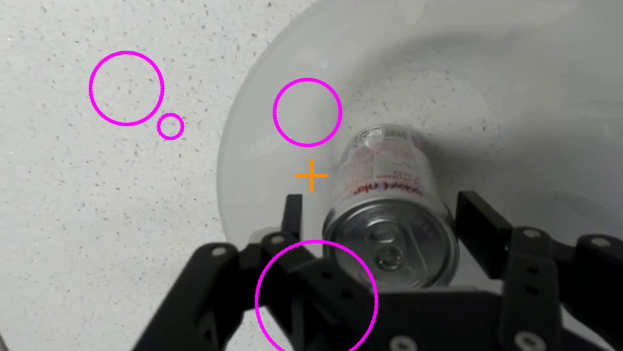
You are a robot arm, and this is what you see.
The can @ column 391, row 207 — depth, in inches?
5.4 inches
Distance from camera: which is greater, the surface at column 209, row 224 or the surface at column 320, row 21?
the surface at column 209, row 224
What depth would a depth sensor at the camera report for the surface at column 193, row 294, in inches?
3.7 inches
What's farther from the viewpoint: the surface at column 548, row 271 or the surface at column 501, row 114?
the surface at column 501, row 114
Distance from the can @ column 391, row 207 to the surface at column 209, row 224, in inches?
7.2 inches
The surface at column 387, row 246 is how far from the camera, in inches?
5.5 inches
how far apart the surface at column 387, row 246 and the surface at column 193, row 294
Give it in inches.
3.0 inches
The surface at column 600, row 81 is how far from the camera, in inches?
7.8 inches
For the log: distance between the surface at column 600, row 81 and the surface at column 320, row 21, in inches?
6.3 inches
